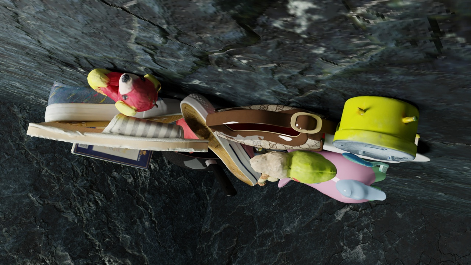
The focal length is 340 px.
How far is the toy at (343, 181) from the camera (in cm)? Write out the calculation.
Edges: (315, 152), (382, 175)
Real size across the view ≈ 14.1 cm
Apparent size = √((382 - 315)² + (175 - 152)²) = 71 px
Distance = focal length · real size / apparent size = 340 · 14.1 / 71 = 67.5 cm
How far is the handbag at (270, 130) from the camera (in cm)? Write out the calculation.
Edges: (205, 121), (335, 130)
Real size across the view ≈ 17.1 cm
Apparent size = √((335 - 205)² + (130 - 121)²) = 130 px
Distance = focal length · real size / apparent size = 340 · 17.1 / 130 = 44.7 cm
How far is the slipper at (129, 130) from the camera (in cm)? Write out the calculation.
Edges: (28, 124), (207, 141)
Real size across the view ≈ 28.2 cm
Apparent size = √((207 - 28)² + (141 - 124)²) = 180 px
Distance = focal length · real size / apparent size = 340 · 28.2 / 180 = 53.3 cm
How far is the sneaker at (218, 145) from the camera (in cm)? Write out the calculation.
Edges: (184, 98), (258, 178)
Real size across the view ≈ 19.4 cm
Apparent size = √((258 - 184)² + (178 - 98)²) = 109 px
Distance = focal length · real size / apparent size = 340 · 19.4 / 109 = 60.5 cm
